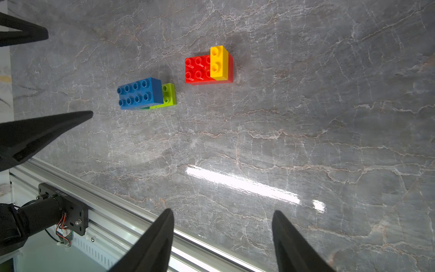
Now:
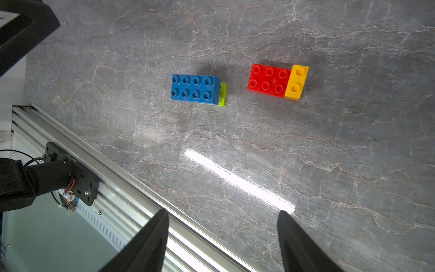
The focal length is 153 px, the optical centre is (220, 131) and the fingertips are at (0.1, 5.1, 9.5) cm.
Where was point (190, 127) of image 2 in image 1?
[153, 133]
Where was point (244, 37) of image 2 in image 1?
[178, 38]
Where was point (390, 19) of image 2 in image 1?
out of view
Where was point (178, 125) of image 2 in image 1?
[142, 134]
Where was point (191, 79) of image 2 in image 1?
[132, 86]
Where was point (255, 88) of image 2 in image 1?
[191, 79]
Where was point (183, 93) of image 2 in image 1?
[128, 100]
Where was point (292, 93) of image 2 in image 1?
[214, 73]
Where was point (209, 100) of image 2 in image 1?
[149, 100]
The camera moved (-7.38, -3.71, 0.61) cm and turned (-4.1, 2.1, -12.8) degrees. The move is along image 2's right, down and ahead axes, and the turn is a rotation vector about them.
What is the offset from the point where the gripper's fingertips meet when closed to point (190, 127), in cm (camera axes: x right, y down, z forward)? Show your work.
In image 1: (153, 133)
Lens distortion: small
Without the rotation = (153, 133) rotated by (4.1, -2.1, 12.8) degrees = (148, 106)
Disparity in x = 148 - 190 = -42 px
Pixels from centre = 148 - 220 = -72 px
Depth = (focal length * move right - pixels from centre * move ahead) / disparity = (153 * (-7.38) - (-72) * 0.61) / (-42) = (-1129.14 - (-43.92)) / (-42) = -1085.22 / (-42) = 25.8 cm
Right of the camera = (x - centre x) * depth / focal length = (190 - 220) * 25.8 / 153 = -5.1 cm
Down from the camera = (y - centre y) * depth / focal length = (127 - 131) * 25.8 / 153 = -0.7 cm
From the fingertips = (right, down, depth) - fingertips = (-5.1, -0.7, 25.8) - (0.1, 5.1, 9.5) = (-5.2, -5.8, 16.3) cm
Between the fingers? no
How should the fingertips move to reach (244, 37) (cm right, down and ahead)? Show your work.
In image 1: (178, 38)
Lens distortion: small
Without the rotation = (178, 38) rotated by (4.1, -2.1, 12.8) degrees = (194, 13)
Disparity in x = 194 - 244 = -50 px
Pixels from centre = 194 - 220 = -26 px
Depth = (focal length * move right - pixels from centre * move ahead) / disparity = (153 * (-7.38) - (-26) * 0.61) / (-50) = (-1129.14 - (-15.86)) / (-50) = -1113.28 / (-50) = 22.3 cm
Right of the camera ~ 3.5 cm
Down from the camera ~ -12.8 cm
From the fingertips = (right, down, depth) - fingertips = (3.5, -12.8, 22.3) - (0.1, 5.1, 9.5) = (3.4, -17.9, 12.8) cm
Between the fingers? no
